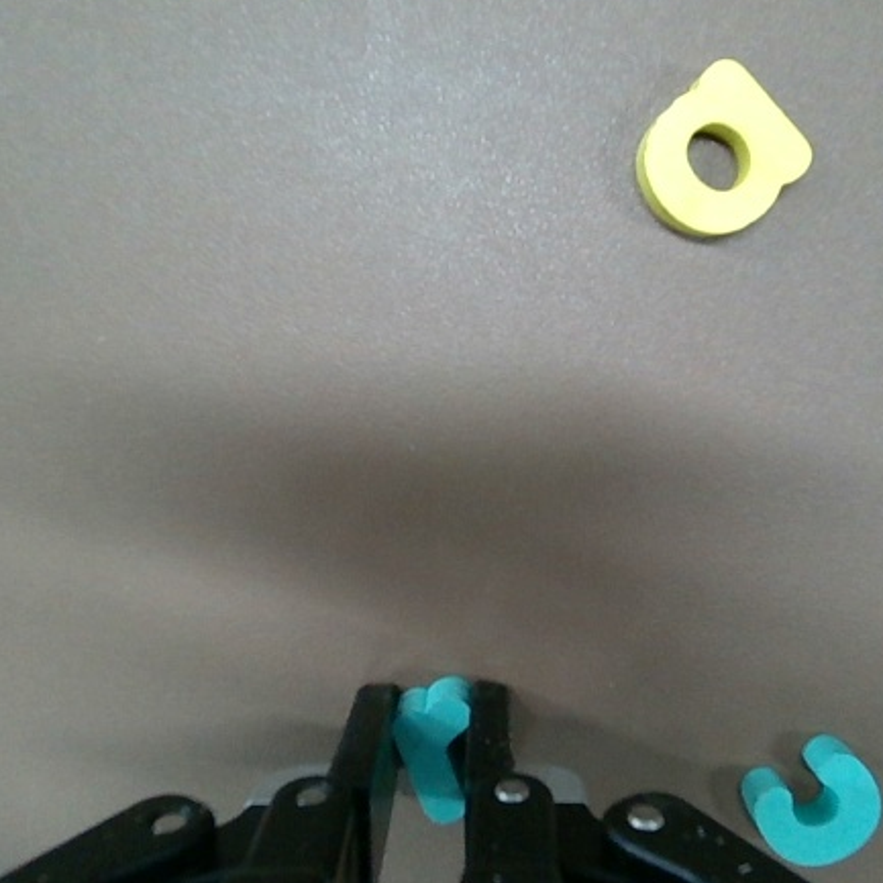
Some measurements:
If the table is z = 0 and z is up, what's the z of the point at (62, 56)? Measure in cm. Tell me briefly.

It's 0 cm up.

